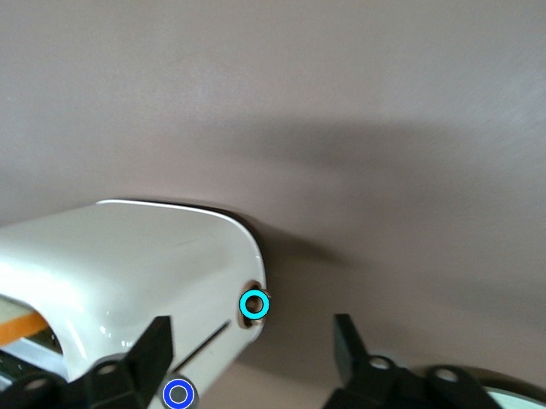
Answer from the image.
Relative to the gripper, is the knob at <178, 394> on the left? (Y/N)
Y
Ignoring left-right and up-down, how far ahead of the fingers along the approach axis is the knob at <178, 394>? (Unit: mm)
11 mm ahead.
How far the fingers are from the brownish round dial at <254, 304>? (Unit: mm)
About 121 mm.
